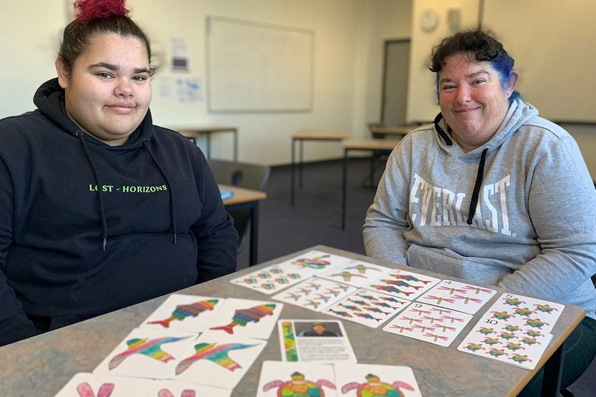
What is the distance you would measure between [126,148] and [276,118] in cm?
644

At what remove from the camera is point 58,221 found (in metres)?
1.16

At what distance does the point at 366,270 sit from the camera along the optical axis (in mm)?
1232

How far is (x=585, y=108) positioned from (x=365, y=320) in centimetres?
566

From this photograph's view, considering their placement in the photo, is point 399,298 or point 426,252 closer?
point 399,298

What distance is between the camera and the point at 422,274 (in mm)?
1217

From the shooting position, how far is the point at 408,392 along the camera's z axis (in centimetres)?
70

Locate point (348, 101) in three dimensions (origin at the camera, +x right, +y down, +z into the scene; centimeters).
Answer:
(91, -173, 898)

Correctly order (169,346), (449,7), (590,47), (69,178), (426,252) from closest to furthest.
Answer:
1. (169,346)
2. (69,178)
3. (426,252)
4. (590,47)
5. (449,7)

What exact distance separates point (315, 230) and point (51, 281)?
3.34 meters

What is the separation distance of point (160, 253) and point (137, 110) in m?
0.37

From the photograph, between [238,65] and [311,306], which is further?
[238,65]

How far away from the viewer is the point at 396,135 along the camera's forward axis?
20.6 feet

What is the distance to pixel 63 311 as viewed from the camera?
115 centimetres

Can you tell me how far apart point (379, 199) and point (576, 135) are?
5.04 meters

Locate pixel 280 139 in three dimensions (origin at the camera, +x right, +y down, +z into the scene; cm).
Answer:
(-27, -92, 781)

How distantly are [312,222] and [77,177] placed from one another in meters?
3.56

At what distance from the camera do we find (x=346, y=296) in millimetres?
1055

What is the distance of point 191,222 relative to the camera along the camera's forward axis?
1387 millimetres

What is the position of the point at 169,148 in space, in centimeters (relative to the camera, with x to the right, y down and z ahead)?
(-36, -14, 141)

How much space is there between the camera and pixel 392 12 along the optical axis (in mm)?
8641

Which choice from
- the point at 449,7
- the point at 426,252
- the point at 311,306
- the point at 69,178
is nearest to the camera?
the point at 311,306
